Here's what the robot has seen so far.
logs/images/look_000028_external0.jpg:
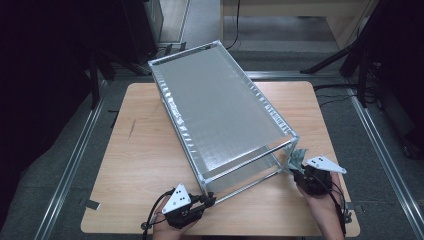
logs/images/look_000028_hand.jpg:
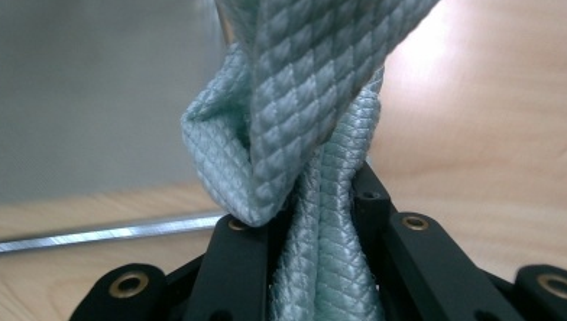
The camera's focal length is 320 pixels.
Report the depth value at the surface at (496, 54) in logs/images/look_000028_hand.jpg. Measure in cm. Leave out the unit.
21.8

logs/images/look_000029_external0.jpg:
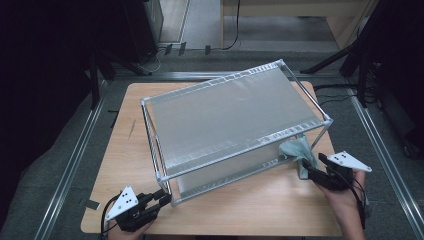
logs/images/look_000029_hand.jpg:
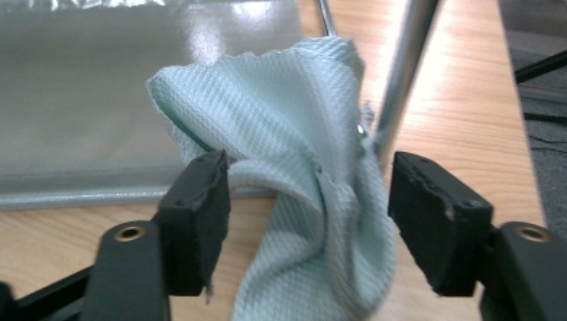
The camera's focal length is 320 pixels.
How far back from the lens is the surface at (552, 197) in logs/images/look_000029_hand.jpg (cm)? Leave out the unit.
92.6

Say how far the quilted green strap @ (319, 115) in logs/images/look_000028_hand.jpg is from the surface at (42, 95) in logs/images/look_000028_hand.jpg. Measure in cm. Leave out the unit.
23.4

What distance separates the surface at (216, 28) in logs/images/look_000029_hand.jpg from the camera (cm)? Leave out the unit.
30.3

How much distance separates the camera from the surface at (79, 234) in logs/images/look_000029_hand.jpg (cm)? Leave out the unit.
17.0

